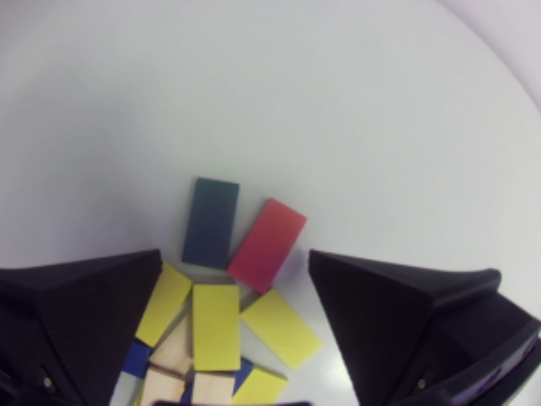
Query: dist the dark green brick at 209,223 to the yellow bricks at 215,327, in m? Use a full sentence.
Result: The actual distance between the dark green brick at 209,223 and the yellow bricks at 215,327 is close to 0.049 m.
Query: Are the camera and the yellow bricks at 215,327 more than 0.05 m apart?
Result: yes
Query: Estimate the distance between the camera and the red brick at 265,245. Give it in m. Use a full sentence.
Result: The depth of the red brick at 265,245 is 0.120 m.
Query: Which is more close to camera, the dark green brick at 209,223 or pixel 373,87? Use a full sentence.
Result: In the depth comparison of the dark green brick at 209,223 and pixel 373,87, the closer one is the dark green brick at 209,223.
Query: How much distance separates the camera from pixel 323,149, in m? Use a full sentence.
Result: The photo places pixel 323,149 at a depth of 0.138 m.
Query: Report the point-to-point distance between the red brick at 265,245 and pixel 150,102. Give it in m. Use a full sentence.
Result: The straight-line distance between the red brick at 265,245 and pixel 150,102 is 0.104 m.
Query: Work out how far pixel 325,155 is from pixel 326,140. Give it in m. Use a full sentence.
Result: The direct distance between pixel 325,155 and pixel 326,140 works out to 0.009 m.
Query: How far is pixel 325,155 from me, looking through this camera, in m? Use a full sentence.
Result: The photo places pixel 325,155 at a depth of 0.138 m.
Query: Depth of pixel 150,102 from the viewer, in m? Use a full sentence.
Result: From the viewpoint of this photo, pixel 150,102 is 0.132 m away.
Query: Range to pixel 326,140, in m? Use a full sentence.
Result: Pixel 326,140 lies at roughly 0.140 m from the camera.
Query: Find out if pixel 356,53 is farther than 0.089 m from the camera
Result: yes
